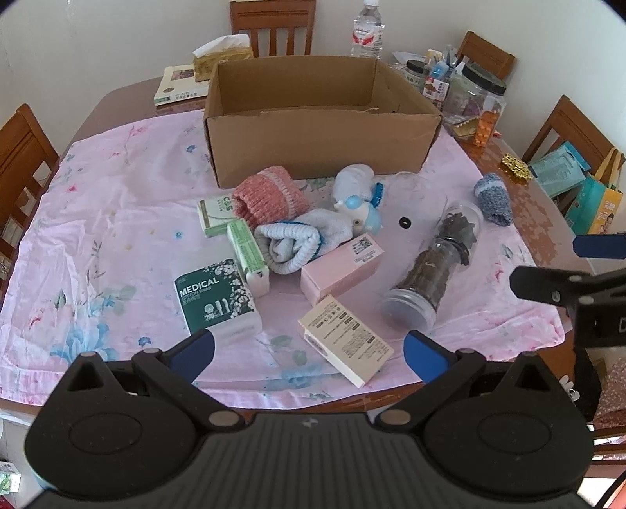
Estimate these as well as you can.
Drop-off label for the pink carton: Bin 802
Question: Taking 0.4 metres as the threshold, is the beige carton at pixel x=346, y=345 beyond it from the camera?
Answer: Nope

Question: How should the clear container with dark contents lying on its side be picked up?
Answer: Gently, around its middle, keeping the lid closed.

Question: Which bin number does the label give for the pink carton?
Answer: The label gives bin 802.

Question: Which is the far one, the pink knitted roll at pixel x=270, y=195 or the point at pixel x=217, y=301?
Answer: pink knitted roll

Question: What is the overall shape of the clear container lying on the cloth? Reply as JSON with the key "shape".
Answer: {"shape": "cylindrical"}

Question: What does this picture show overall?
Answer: A robot gripper faces a table covered with a pink floral cloth, holding an open cardboard box, small cartons, rolled-up knitted items and a clear container, with wooden chairs around it.

